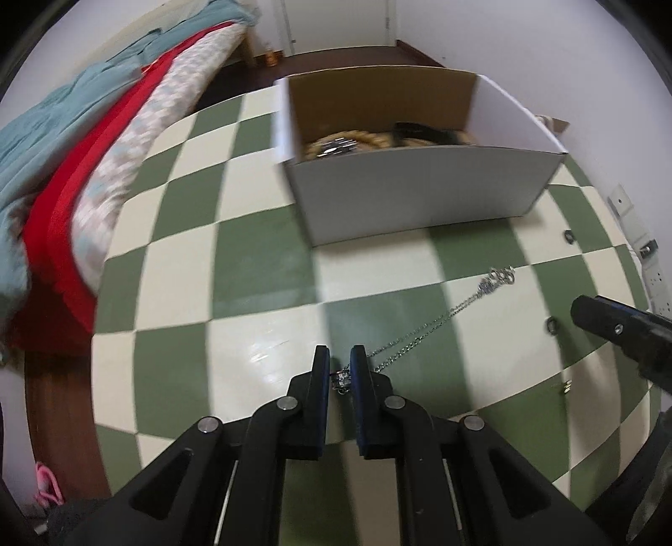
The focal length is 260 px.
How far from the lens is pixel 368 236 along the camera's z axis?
0.542 feet

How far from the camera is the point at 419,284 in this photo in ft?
0.50

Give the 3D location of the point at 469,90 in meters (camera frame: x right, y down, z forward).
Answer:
(0.122, -0.181, 0.164)

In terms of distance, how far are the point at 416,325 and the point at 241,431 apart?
10.9 centimetres

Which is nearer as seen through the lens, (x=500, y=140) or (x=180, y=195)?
(x=500, y=140)

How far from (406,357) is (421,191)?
0.303ft

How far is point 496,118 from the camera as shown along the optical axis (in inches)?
6.12

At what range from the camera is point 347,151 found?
0.19 meters

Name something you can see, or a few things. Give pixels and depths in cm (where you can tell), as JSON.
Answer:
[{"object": "silver chain", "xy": [437, 321]}, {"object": "white cardboard box", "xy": [420, 202], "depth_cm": 14.0}, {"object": "black band", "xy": [424, 130]}, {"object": "bead bracelet", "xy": [357, 137]}]

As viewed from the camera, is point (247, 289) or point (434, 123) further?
point (434, 123)

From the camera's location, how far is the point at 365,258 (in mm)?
161

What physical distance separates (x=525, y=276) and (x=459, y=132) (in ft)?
0.53

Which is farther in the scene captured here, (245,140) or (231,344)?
(245,140)

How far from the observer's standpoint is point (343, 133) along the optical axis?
200 mm

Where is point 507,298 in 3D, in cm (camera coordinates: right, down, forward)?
(11.1, 0.9, 14.2)

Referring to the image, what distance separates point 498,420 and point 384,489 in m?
0.08

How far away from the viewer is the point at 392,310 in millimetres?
146

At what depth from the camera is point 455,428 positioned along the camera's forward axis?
2.55 inches
